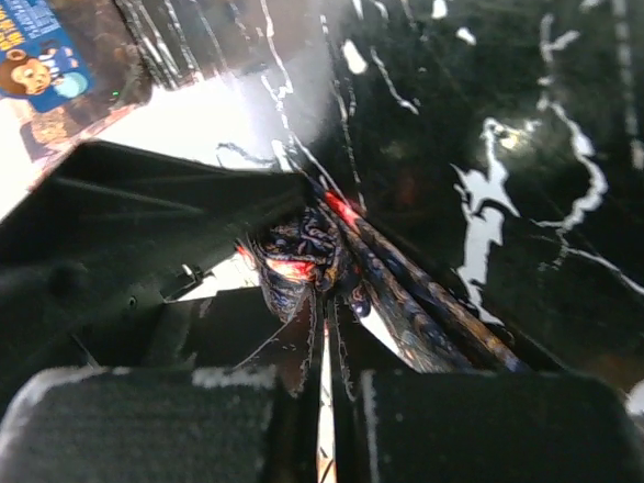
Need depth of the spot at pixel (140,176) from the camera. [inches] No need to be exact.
I'd estimate 6 in.
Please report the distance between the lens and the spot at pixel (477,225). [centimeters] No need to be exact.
Roughly 8 cm.
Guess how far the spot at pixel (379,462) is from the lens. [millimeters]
About 32 mm.
